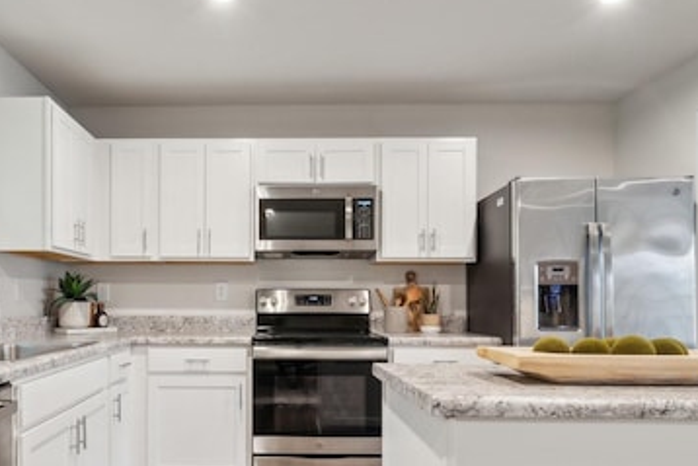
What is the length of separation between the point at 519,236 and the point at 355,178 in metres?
1.04

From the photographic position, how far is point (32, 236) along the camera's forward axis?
2818 mm

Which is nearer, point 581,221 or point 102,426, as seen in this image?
point 102,426

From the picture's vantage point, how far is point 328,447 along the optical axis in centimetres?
328

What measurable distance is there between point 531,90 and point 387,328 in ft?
5.80

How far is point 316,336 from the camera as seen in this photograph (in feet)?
11.8

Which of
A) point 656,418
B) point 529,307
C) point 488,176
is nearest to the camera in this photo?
point 656,418

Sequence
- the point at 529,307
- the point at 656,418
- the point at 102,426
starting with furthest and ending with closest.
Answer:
the point at 529,307
the point at 102,426
the point at 656,418

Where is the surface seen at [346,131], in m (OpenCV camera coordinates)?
(-0.04, -0.68, 4.22)

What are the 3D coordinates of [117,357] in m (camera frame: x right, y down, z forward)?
(-1.22, 0.66, 2.96)

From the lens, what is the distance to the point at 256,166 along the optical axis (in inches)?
147

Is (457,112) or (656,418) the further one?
(457,112)

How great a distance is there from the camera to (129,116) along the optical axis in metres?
4.05

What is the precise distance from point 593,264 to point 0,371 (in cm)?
288

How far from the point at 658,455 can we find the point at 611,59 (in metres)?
3.01

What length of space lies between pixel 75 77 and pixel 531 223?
275 centimetres

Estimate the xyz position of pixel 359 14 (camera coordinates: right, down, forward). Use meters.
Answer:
(0.03, -1.00, 2.92)

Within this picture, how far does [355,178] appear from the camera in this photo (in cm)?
382

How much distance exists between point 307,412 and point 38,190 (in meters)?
1.87

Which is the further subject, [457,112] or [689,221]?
[457,112]

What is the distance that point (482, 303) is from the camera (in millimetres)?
3861

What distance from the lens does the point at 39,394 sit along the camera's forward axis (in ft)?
6.20

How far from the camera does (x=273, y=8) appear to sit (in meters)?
2.81
